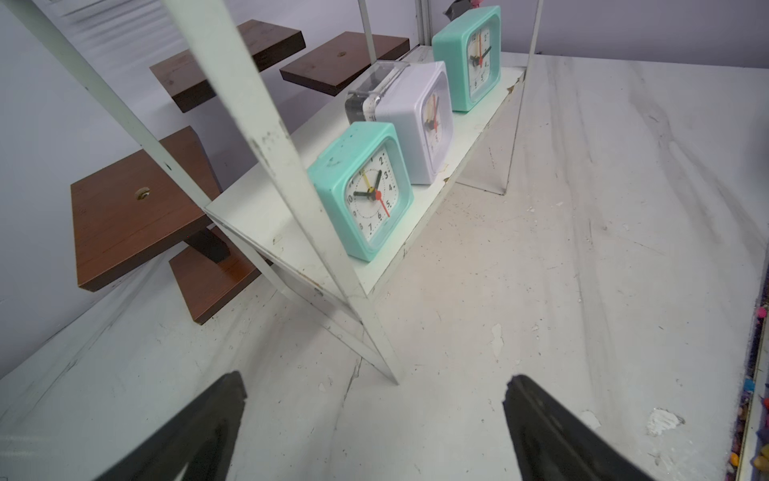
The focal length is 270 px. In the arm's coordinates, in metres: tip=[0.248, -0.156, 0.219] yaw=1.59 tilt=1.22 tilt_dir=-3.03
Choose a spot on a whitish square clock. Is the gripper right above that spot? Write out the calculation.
Whitish square clock: pixel (420, 124)
Going straight down, the gripper lands at: (432, 456)
Offset right in the image ≈ 0.032 m (as if seen from straight overhead; perspective puts the point's pixel left of the landing spot)
Offset up in the image ≈ 0.137 m
Image right, in the arm's axes = (cos(yaw), sin(yaw)) = (cos(1.59), sin(1.59)) = (-0.019, 1.000)
Image up, in the arm's axes = (-sin(yaw), cos(yaw)) = (-1.000, -0.019)
Move = offset right · image right + offset up · image up = 0.032 · (-0.019, 1.000) + 0.137 · (-1.000, -0.019) = (-0.138, 0.029) m
Goal = tip + move = (0.248, -0.156) + (-0.138, 0.029) = (0.110, -0.127) m
Length of the move = √((-0.138)² + 0.029²) = 0.141 m
Lined up (within 0.02 m)? 0.141 ≥ 0.02, so no
